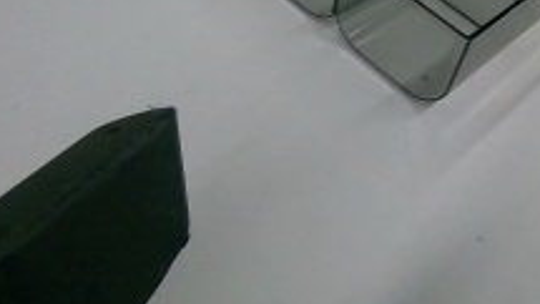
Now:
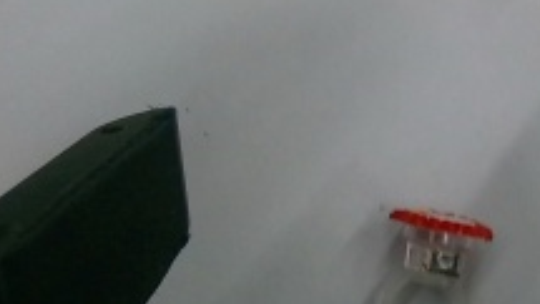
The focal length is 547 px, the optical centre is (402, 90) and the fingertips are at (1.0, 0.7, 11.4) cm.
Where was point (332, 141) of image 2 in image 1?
[261, 284]
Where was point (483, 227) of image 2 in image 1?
out of view
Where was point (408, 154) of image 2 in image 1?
[326, 303]
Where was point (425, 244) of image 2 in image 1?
out of view
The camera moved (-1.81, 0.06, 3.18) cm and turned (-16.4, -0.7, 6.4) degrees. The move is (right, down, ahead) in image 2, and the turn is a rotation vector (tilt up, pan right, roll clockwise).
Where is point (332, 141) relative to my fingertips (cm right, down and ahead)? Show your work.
Match in image 1: (261, 284)
Lens distortion: small
Without the rotation = (261, 284) rotated by (16.4, 0.7, -6.4) degrees = (289, 133)
Shift in x = 289 − 332 = -43 px
Pixels from centre = 289 − 402 = -113 px
Depth = (focal length × move right − pixels from centre × move ahead) ÷ shift = (547 × (-1.81) − (-113) × 3.18) ÷ (-43) = (-990.07 − (-359.34)) ÷ (-43) = -630.73 ÷ (-43) = 14.7 cm
Right of the camera = (x − centre x) × depth ÷ focal length = (332 − 402) × 14.7 ÷ 547 = -1.9 cm
Down from the camera = (y − centre y) × depth ÷ focal length = (141 − 90) × 14.7 ÷ 547 = 1.4 cm
From the fingertips = (right, down, depth) − fingertips = (-1.9, 1.4, 14.7) − (1.0, 0.7, 11.4) = (-2.9, 0.7, 3.3) cm
Would closing now pinch that exact spot? no
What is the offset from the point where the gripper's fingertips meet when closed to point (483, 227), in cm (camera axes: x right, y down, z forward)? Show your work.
Match in image 1: out of view, so can't triangulate
Depth ≈ 13.1 cm
Right of the camera = (x − centre x) × depth ÷ focal length = (483 − 402) × 13.1 ÷ 547 = 1.9 cm
Down from the camera = (y − centre y) × depth ÷ focal length = (227 − 90) × 13.1 ÷ 547 = 3.3 cm
From the fingertips = (right, down, depth) − fingertips = (1.9, 3.3, 13.1) − (1.0, 0.7, 11.4) = (0.9, 2.6, 1.7) cm
Would closing now pinch that exact spot? no
